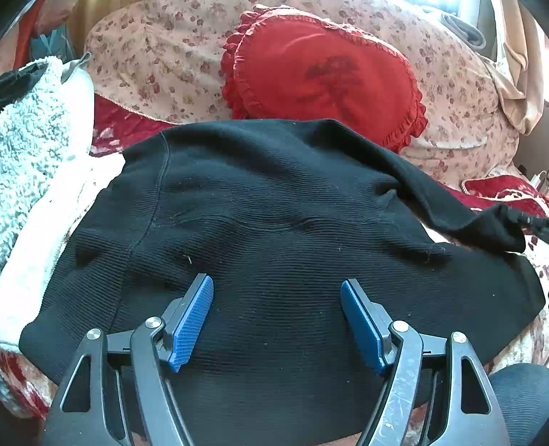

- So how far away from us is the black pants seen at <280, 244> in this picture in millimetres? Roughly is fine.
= 131
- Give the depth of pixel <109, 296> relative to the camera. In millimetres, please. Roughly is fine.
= 91
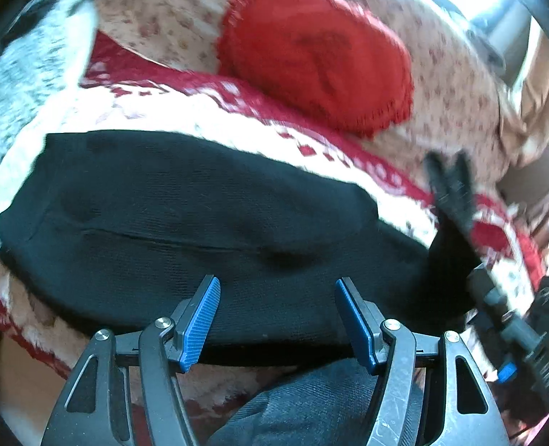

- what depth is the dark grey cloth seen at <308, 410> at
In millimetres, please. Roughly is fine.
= 85
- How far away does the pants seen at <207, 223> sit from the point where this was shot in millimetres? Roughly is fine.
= 133
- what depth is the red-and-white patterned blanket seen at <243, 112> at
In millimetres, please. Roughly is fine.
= 253
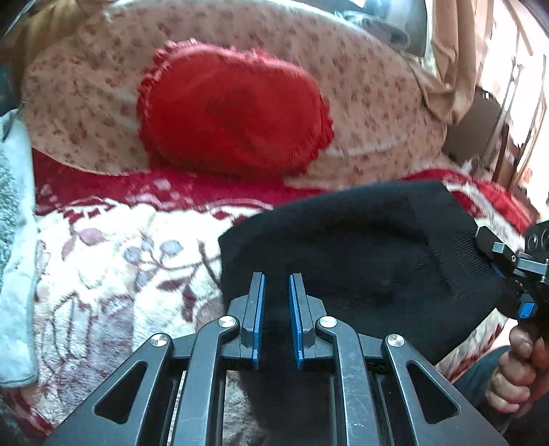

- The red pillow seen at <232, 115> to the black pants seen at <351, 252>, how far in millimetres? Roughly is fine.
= 348
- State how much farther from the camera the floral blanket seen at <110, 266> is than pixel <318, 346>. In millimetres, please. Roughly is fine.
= 113
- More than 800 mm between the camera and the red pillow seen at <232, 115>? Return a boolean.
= False
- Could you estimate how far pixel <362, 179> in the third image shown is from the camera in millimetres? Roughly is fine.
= 631
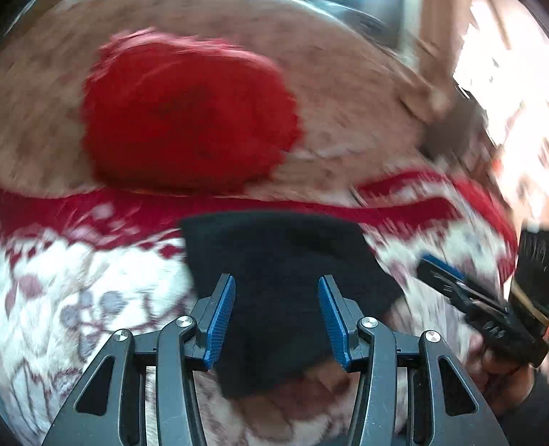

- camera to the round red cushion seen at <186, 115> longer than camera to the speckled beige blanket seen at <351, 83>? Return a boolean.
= False
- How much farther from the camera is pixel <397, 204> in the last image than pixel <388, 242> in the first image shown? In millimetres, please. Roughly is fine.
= 378
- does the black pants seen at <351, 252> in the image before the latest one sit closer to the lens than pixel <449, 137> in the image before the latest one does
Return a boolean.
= True
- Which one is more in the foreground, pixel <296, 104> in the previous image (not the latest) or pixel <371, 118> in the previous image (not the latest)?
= pixel <296, 104> in the previous image (not the latest)
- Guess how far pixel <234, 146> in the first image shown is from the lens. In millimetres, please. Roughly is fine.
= 181
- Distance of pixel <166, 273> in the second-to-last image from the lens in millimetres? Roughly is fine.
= 202
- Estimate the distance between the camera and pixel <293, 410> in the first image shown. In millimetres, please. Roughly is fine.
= 72
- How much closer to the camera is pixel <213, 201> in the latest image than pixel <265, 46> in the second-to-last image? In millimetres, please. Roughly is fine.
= 123
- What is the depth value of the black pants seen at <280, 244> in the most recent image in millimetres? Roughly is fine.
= 200
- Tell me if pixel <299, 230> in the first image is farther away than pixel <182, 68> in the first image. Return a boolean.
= False
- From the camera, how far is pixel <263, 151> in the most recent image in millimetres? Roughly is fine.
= 400
